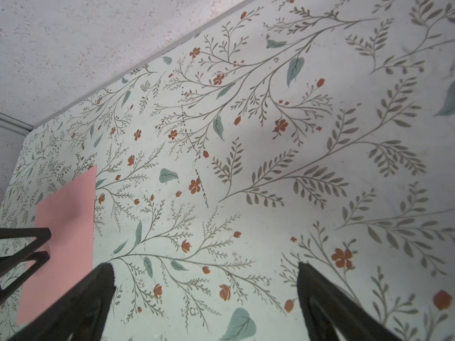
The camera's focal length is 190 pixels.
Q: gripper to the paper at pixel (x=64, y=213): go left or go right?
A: left
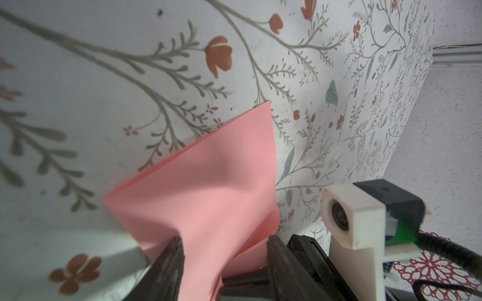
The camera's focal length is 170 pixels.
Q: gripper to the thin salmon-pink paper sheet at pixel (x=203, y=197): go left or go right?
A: left
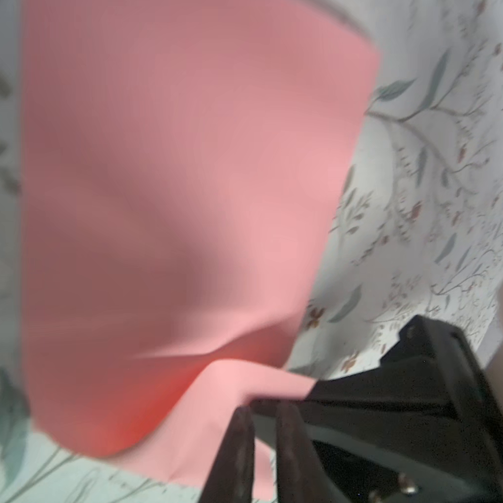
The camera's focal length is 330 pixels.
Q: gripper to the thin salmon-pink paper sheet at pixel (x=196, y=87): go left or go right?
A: left
